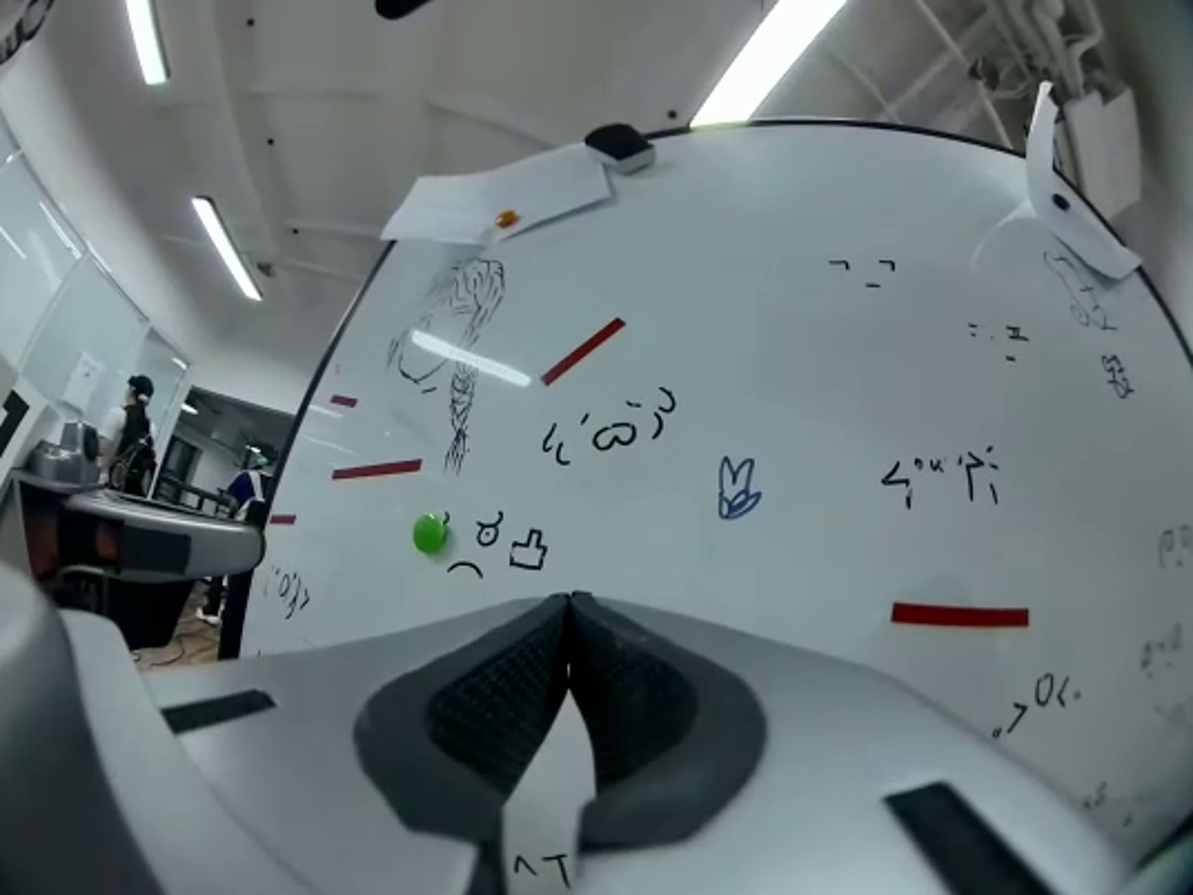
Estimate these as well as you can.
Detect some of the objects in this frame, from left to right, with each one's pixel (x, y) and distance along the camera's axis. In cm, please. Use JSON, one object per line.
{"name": "green round magnet", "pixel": [428, 535], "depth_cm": 22.5}
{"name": "white paper sheet", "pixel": [501, 203], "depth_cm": 40.7}
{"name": "black whiteboard eraser", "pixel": [622, 148], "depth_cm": 35.4}

